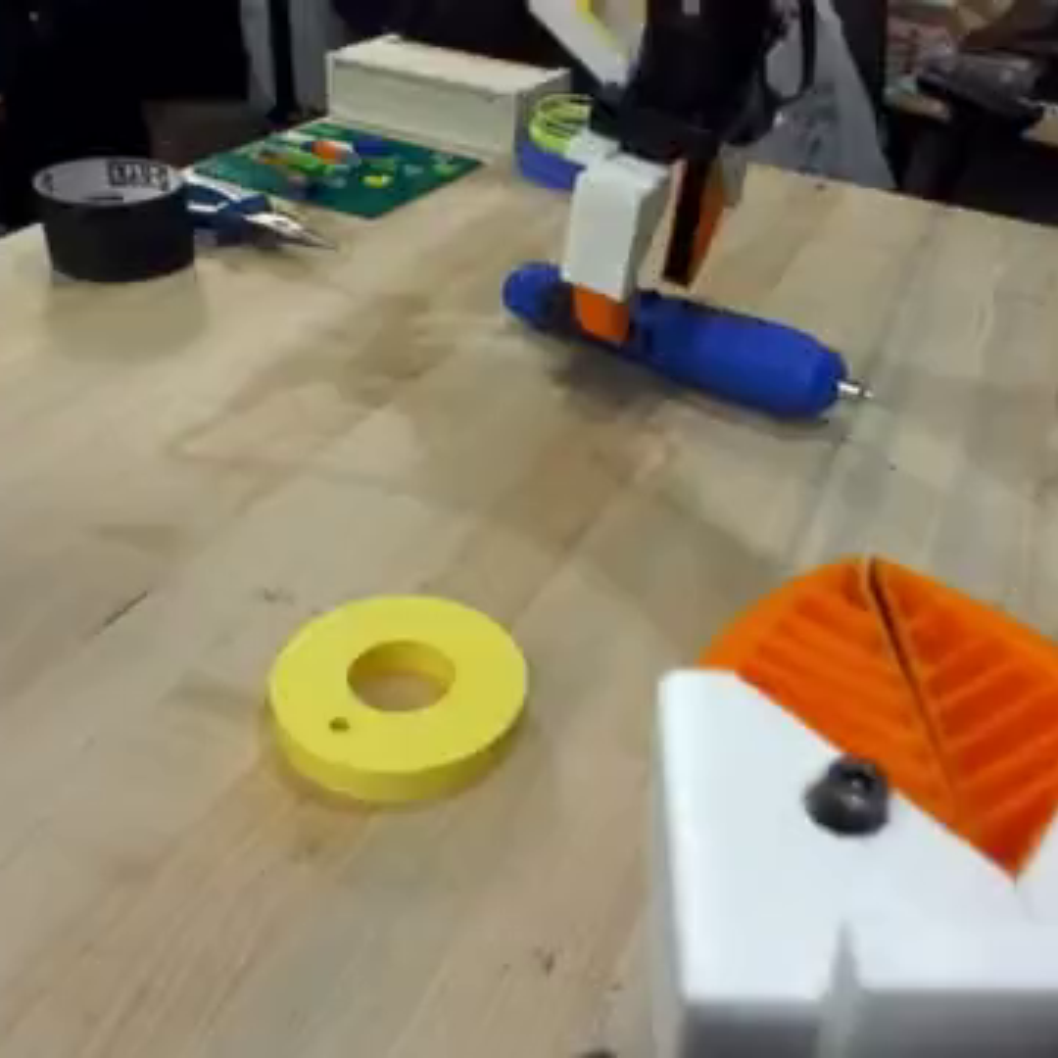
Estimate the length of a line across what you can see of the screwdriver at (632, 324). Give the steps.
Actual span ~ 21.9 cm
Edge pixels: (504, 285), (866, 397)
Apparent span = sqrt((866 - 504)**2 + (397 - 285)**2) = 379 px
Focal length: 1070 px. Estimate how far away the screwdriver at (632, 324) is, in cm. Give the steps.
Distance from the camera = focal length * actual span / apparent span = 1070 * 21.9 / 379 = 61.8 cm
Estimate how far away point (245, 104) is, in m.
2.419
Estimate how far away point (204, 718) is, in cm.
37.2
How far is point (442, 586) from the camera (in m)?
0.443
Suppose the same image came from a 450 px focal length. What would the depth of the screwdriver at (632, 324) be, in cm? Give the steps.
Distance from the camera = focal length * actual span / apparent span = 450 * 21.9 / 379 = 26.0 cm
